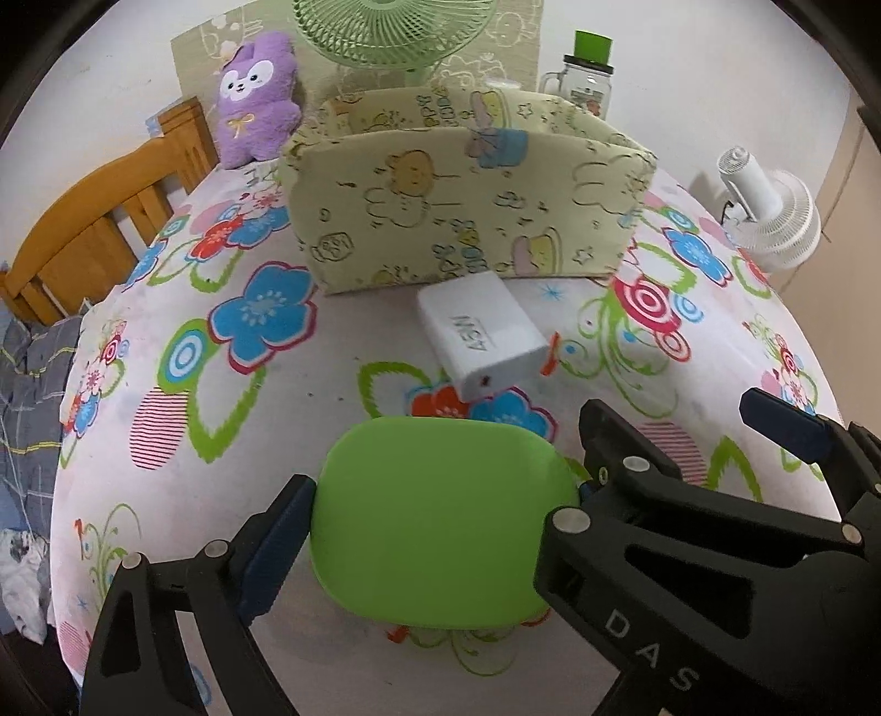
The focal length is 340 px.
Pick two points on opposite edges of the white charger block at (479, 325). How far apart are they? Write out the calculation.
Physical size ≈ 6.1 cm
Edge pixels: (456, 279), (511, 386)
Size in the image = sqrt((511 - 456)^2 + (386 - 279)^2) = 120 px
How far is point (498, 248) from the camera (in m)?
0.18
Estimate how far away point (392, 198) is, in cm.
14.2
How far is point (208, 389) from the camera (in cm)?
16.5
